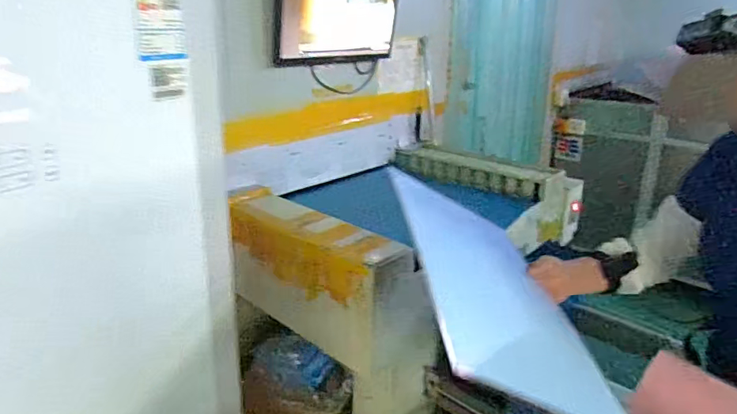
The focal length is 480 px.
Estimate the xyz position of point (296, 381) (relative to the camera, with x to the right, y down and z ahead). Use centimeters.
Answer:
(-19.9, 46.2, 130.8)

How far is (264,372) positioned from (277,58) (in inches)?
34.45

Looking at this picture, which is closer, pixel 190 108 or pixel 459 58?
pixel 190 108

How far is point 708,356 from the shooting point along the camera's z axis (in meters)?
1.04

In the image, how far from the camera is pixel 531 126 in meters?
2.78

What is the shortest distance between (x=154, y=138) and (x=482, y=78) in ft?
6.14

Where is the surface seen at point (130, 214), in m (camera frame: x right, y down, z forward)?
(-0.318, 0.010, 0.615)

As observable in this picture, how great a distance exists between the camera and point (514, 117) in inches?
101.63

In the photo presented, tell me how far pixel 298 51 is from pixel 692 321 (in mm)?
1117

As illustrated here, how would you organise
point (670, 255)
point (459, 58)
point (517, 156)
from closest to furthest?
1. point (670, 255)
2. point (459, 58)
3. point (517, 156)

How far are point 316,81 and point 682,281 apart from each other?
1030mm

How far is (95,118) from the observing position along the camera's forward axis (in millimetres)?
535

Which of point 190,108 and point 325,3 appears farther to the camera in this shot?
point 325,3

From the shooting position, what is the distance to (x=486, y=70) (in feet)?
7.30

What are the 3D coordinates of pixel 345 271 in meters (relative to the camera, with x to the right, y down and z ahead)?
(-0.053, 0.132, 1.021)

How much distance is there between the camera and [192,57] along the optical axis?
0.60 m

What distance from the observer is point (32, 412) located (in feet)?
1.98

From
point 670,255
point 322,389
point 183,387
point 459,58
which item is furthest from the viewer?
point 459,58

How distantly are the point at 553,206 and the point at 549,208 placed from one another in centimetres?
2.3

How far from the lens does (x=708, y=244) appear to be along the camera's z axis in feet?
3.14

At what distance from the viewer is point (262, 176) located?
1399mm

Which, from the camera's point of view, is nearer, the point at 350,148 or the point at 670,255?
the point at 670,255

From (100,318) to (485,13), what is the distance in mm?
1927
